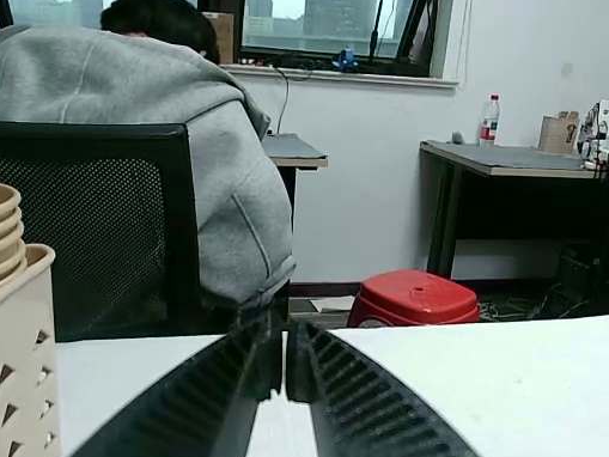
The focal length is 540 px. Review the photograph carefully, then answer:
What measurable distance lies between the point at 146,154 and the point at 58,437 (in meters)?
0.278

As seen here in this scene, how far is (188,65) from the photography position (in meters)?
0.614

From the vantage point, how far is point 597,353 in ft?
1.458

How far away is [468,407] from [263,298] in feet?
1.014

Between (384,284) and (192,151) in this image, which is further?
(384,284)

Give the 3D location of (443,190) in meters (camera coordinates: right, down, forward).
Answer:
(0.384, -0.104, 1.513)

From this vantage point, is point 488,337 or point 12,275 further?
point 488,337

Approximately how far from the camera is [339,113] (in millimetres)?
1505

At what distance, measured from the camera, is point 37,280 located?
195 mm

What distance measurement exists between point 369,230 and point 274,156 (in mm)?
495

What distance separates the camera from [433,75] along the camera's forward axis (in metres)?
1.598

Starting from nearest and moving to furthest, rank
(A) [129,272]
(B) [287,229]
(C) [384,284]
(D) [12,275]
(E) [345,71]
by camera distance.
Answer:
(D) [12,275] < (A) [129,272] < (B) [287,229] < (C) [384,284] < (E) [345,71]

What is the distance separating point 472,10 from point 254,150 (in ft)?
3.782

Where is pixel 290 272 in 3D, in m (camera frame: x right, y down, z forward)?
(-0.018, 0.053, 0.661)

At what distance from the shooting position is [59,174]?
0.453 m

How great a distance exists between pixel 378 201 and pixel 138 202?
1153 millimetres

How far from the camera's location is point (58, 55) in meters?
0.573

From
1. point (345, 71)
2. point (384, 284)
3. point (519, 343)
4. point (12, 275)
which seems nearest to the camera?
point (12, 275)

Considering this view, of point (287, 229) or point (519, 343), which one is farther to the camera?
point (287, 229)

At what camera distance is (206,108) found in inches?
24.25

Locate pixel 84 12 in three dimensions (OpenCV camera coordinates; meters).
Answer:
(-0.603, -0.591, 1.495)

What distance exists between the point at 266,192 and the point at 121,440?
53.0 cm

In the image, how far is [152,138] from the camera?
447 millimetres
